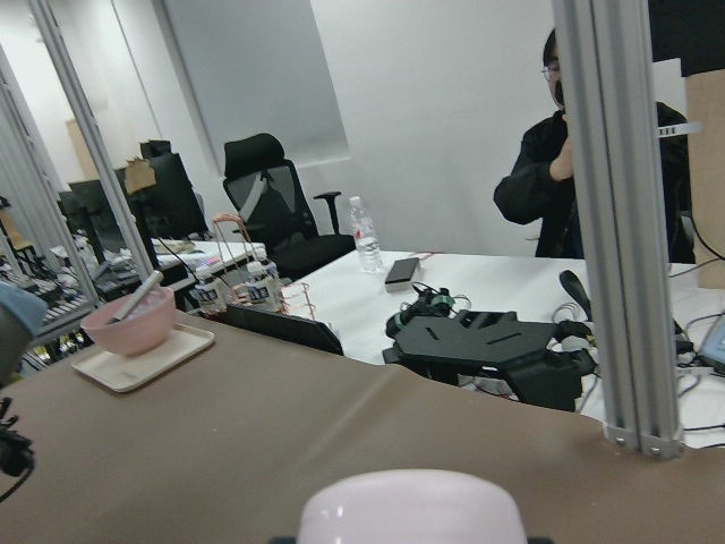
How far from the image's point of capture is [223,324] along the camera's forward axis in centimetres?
127.9

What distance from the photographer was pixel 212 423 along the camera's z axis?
0.832 meters

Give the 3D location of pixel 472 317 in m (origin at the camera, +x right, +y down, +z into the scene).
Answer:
(0.189, 0.082, 0.907)

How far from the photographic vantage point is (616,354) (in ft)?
1.695

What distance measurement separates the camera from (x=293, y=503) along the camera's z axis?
0.600 meters

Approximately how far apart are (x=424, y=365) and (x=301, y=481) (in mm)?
268

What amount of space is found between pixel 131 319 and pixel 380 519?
111.2 cm

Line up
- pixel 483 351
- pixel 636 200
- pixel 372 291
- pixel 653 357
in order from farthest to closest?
pixel 372 291, pixel 483 351, pixel 653 357, pixel 636 200

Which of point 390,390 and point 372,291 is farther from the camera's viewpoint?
point 372,291

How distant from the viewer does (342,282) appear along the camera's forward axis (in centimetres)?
167.2

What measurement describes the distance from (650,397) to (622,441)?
0.072 metres

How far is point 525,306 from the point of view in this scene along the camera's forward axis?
1.174m

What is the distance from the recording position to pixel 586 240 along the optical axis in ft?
1.629

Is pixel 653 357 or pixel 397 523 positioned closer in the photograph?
pixel 397 523

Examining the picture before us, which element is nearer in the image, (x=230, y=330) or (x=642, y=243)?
(x=642, y=243)

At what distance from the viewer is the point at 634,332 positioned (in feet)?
1.617

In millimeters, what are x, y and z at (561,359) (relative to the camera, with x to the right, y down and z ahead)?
(269, 122, 713)

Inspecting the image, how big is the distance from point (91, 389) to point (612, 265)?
105.1cm

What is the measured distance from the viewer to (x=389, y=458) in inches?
24.91

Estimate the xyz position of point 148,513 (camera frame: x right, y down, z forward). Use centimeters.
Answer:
(-26.9, 30.5, 65.4)

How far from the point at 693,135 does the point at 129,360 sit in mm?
1242

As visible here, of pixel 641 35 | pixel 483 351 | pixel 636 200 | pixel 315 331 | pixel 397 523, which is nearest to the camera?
pixel 397 523

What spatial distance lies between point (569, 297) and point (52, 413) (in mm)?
1107
